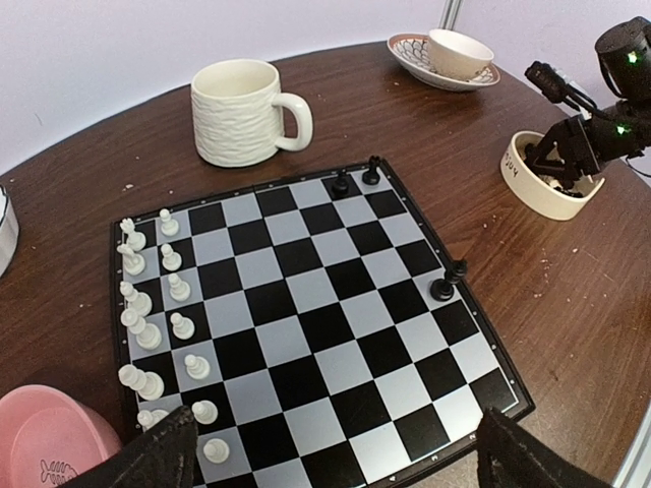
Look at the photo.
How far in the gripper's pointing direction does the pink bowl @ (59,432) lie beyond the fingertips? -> Approximately 3.7 cm.
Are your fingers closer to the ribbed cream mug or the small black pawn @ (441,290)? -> It would be the small black pawn.
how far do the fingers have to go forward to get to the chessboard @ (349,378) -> About 10.3 cm, forward only.
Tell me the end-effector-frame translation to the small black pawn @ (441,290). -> The gripper should go 8.0 cm right, 4.4 cm down and 15.9 cm forward.
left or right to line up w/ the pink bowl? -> Confirmed: left.
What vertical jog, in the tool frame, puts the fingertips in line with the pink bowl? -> 10.3 cm down relative to the gripper axis.
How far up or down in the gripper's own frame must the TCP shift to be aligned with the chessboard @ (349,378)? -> The up/down move of the end effector in its own frame that lines it up with the chessboard @ (349,378) is 8.0 cm down.
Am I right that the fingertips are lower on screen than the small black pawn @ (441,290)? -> Yes.
